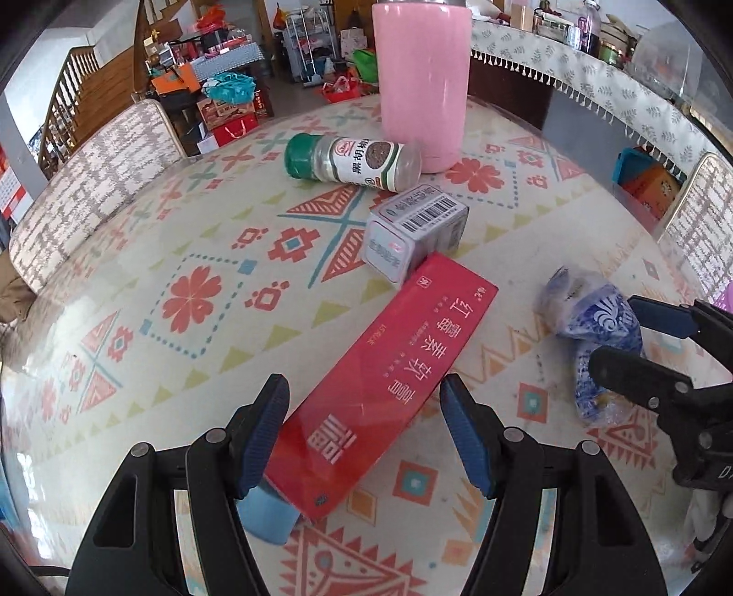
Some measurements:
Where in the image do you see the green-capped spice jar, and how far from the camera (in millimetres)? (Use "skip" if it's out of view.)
(352, 161), 180 mm
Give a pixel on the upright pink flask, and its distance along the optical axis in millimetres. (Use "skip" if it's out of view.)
(421, 78), 139 mm
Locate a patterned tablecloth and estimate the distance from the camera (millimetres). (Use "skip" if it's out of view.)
(150, 394), 140 mm
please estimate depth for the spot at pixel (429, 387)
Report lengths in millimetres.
Approx. 108 mm.
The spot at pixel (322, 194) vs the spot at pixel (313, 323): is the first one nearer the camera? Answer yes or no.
No.
